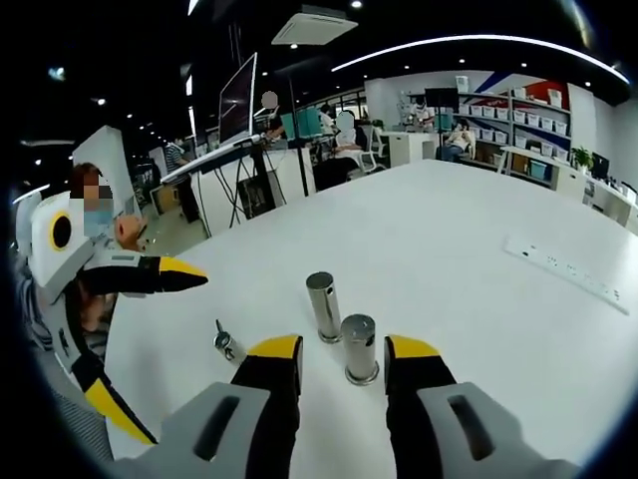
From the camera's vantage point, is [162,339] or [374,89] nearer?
[162,339]

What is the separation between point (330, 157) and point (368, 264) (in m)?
2.132

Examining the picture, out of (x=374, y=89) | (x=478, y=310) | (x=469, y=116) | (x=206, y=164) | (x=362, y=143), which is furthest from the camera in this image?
(x=374, y=89)

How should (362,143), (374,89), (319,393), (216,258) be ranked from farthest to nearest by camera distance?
(374,89) → (362,143) → (216,258) → (319,393)

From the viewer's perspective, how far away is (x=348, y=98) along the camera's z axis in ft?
15.828

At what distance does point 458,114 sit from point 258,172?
5288 mm

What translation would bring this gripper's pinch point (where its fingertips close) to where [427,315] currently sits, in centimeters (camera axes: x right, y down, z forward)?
(8.5, 0.5, 4.9)

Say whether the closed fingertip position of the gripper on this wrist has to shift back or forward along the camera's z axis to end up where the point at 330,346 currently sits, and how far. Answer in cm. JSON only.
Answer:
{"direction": "forward", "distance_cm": 3.9}

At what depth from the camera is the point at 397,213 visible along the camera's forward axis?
0.371m

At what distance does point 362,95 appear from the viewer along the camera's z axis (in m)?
4.831

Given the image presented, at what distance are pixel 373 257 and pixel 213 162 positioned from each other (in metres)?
0.440

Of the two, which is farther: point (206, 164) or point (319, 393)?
point (206, 164)

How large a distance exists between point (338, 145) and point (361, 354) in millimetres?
2466

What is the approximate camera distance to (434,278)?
21.5 cm

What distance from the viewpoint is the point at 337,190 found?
536 millimetres

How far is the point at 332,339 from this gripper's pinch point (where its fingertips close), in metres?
0.043

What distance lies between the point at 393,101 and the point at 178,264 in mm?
6266

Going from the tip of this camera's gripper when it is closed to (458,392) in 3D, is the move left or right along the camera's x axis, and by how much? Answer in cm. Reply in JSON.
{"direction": "right", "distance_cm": 3.8}

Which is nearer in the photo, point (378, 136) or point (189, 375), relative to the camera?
point (189, 375)

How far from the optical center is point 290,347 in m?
0.091

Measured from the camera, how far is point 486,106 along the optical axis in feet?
9.903

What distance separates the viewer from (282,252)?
304mm

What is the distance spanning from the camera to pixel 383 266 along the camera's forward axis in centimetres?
24.7

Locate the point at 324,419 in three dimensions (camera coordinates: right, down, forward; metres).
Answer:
(-0.005, 0.121, 0.108)

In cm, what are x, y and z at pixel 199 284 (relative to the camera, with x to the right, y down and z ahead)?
(-11.7, 3.6, 15.8)

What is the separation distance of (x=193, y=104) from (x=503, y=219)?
4917 mm

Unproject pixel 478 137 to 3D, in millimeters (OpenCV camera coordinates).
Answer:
(3399, -2465, 3536)
